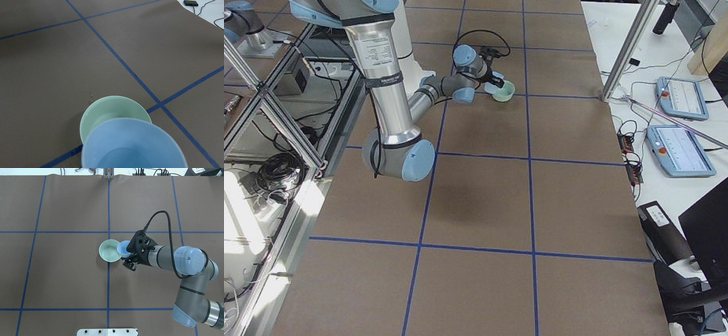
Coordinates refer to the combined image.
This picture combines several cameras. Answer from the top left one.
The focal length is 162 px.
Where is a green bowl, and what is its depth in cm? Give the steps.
Pixel: (105, 112)
Opposite edges: (79, 125), (141, 106)
Apparent size = √((141 - 79)² + (125 - 106)²) = 65 px
Actual size ≈ 11.2 cm
Depth = focal length · actual size / apparent size = 162 · 11.2 / 65 = 27.9 cm
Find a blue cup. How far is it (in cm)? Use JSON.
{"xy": [133, 140], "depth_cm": 18.7}
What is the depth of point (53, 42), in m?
0.463
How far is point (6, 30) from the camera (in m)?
0.487
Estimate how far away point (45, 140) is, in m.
0.287
